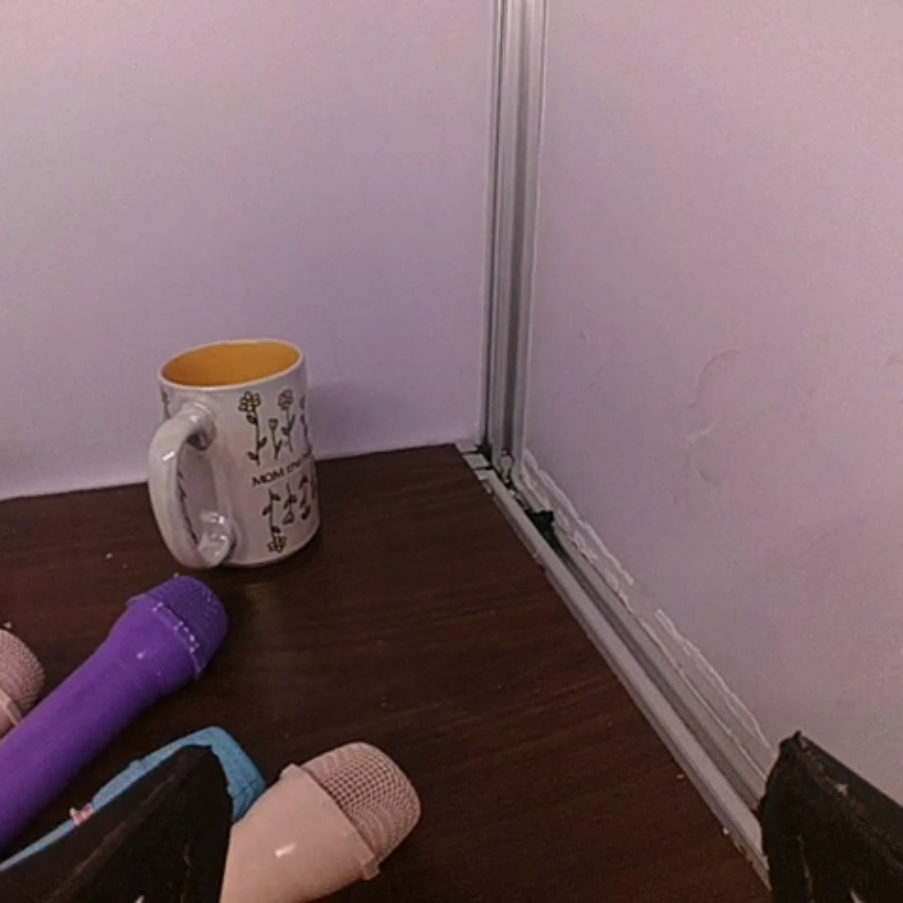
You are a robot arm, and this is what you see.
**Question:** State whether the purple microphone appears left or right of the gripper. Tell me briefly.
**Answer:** Left, I think.

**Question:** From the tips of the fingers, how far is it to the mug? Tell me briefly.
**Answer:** approx 27.3 centimetres

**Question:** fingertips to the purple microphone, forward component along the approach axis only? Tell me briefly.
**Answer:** Approx. 13.2 centimetres.

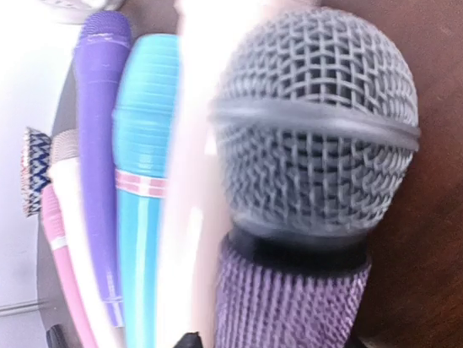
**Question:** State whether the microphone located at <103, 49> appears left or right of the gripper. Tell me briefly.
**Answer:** Left, I think.

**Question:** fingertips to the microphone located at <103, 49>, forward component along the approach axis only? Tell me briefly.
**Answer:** Approx. 12.2 centimetres.

